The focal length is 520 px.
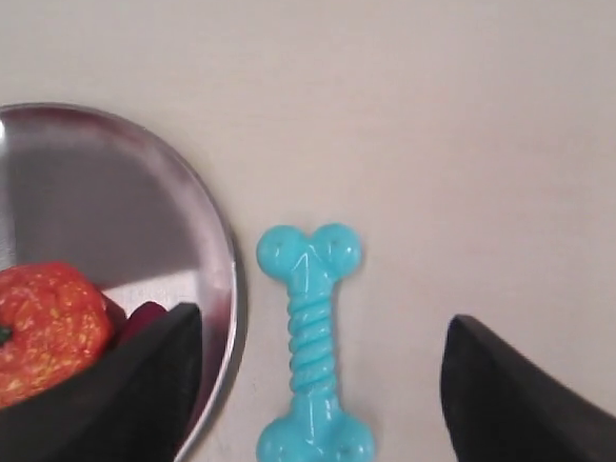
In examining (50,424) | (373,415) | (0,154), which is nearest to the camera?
(50,424)

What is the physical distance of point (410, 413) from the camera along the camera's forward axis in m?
0.29

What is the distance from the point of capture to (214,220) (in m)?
0.30

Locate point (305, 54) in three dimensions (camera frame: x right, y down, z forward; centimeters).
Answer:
(-0.1, -12.0, 35.0)

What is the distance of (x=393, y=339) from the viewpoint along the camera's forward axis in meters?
0.30

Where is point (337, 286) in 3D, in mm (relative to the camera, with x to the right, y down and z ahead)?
(17, 33, 306)

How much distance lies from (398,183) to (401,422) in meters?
0.14

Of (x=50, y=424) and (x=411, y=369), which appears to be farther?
(x=411, y=369)

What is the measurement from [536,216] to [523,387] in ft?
0.83

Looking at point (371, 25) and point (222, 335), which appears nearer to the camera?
point (222, 335)

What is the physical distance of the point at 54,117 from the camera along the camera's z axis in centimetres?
32.1

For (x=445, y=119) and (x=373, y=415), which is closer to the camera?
(x=373, y=415)

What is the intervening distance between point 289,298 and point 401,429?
0.308ft

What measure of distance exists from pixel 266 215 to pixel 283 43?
0.12m

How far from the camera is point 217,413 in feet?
0.95

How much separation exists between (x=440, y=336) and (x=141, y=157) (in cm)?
20.6

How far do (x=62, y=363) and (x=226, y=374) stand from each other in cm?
8.3

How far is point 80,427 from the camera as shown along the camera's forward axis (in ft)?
0.22

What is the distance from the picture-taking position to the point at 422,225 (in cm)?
31.5

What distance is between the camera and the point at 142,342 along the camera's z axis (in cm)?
9.5

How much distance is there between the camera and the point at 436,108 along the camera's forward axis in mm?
336

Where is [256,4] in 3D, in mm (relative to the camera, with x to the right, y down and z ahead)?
(-36, -159, 362)

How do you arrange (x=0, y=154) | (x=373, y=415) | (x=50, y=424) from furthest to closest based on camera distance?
(x=0, y=154)
(x=373, y=415)
(x=50, y=424)
